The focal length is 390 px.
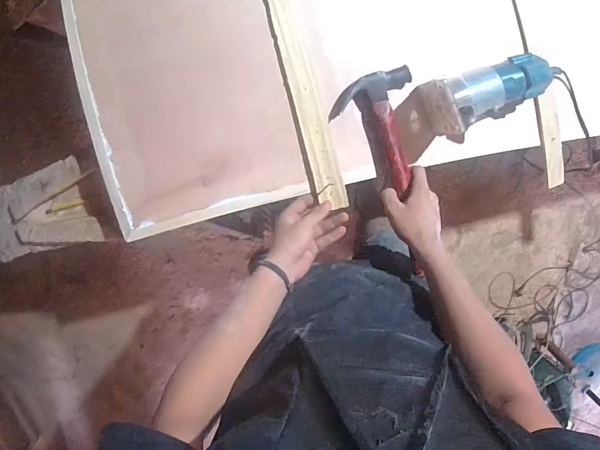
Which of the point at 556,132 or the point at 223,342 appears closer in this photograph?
the point at 223,342

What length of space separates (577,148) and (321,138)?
1.38 meters

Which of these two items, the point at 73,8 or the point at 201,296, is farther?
the point at 201,296

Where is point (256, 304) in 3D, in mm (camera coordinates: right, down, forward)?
(-57, 102, 502)

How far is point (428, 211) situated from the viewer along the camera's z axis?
547 mm

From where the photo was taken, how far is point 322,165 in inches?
23.26

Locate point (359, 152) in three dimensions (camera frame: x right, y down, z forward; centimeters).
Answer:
(9.1, -11.1, 59.3)

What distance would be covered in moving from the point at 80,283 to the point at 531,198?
1897mm

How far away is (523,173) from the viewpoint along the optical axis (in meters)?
1.42

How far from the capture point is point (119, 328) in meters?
1.44

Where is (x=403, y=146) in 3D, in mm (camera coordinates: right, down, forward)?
(162, -125, 596)

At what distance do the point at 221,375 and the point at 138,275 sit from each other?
110.7 centimetres

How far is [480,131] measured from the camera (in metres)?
0.62

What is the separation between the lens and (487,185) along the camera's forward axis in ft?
4.35

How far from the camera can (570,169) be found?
1.36m

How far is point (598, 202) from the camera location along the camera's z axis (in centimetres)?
140.0

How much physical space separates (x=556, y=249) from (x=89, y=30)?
1.79 metres

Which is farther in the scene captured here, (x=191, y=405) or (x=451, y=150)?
(x=451, y=150)

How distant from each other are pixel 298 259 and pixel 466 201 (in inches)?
38.09

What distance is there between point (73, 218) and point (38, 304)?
1.12 meters

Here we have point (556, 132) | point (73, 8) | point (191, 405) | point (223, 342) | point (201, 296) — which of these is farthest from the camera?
point (201, 296)

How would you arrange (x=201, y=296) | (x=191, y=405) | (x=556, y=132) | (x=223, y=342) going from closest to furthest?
(x=191, y=405) → (x=223, y=342) → (x=556, y=132) → (x=201, y=296)

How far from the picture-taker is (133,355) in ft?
4.80
